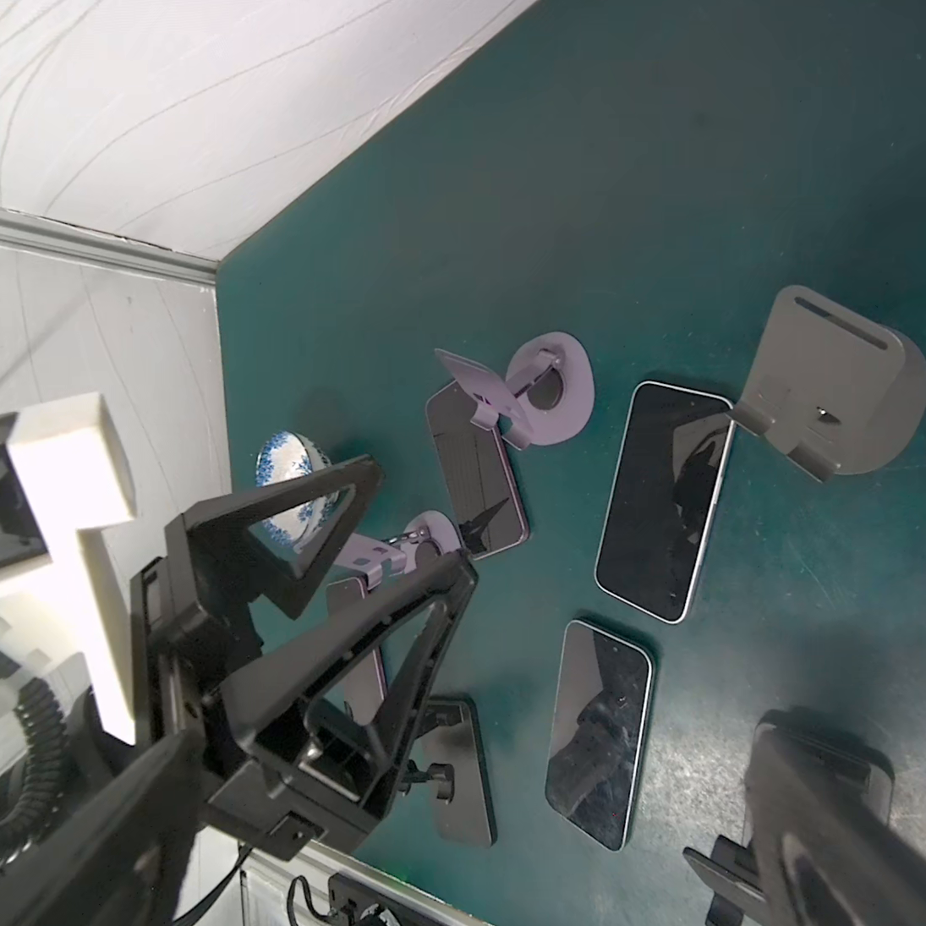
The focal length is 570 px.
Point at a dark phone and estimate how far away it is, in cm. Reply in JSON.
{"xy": [487, 513], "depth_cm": 50.5}
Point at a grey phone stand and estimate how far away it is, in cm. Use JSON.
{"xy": [837, 386], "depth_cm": 26.8}
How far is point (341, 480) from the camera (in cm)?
25.7
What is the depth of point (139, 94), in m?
0.524
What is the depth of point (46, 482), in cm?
14.8
